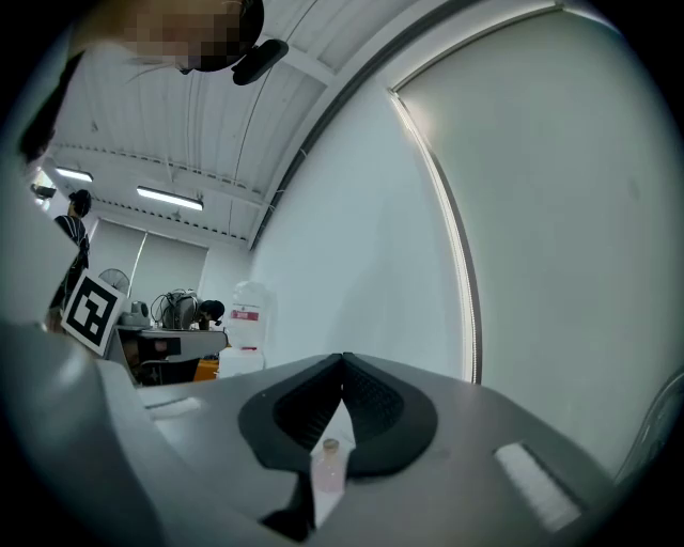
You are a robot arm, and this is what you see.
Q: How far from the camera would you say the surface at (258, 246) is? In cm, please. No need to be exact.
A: 300
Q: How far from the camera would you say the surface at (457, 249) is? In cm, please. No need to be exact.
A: 36
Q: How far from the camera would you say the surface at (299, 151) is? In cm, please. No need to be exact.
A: 149
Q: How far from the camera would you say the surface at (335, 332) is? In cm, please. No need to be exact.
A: 43
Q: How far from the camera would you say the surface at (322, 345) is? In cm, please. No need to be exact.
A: 46
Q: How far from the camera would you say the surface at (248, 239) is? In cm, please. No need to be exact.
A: 370
